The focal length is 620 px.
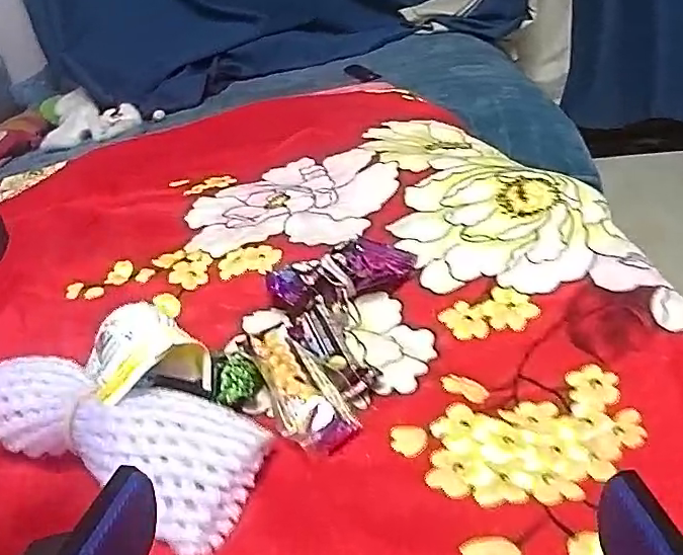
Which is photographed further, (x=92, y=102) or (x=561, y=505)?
(x=92, y=102)

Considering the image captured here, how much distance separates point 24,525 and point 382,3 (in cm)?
161.4

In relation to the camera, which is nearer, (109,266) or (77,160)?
(109,266)

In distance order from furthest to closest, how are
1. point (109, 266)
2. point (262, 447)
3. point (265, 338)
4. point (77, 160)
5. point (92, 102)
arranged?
point (92, 102)
point (77, 160)
point (109, 266)
point (265, 338)
point (262, 447)

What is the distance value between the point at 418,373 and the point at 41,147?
129.2cm

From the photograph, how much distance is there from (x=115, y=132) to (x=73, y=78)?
1.309ft

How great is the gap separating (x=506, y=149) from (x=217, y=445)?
31.02 inches

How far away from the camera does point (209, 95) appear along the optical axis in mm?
1389

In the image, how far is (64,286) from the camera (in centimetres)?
40.5

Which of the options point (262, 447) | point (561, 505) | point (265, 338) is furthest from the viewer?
point (265, 338)

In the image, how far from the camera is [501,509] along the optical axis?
0.198m

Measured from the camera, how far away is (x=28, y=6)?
4.922 feet

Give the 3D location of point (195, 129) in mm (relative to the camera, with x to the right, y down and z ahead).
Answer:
(-165, -167, 674)

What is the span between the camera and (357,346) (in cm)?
30.3

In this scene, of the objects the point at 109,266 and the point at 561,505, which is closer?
the point at 561,505

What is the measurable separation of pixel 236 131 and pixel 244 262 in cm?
28.6

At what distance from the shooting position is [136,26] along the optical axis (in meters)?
1.485

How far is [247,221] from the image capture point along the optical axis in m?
0.451

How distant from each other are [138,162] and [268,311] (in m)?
0.347

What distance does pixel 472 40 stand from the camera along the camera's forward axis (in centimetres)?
133.3

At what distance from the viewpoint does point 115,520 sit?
9.6 centimetres

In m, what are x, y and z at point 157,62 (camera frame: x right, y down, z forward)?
(-0.474, -0.553, 1.479)

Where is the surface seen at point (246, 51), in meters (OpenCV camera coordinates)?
(-0.248, -0.581, 1.513)
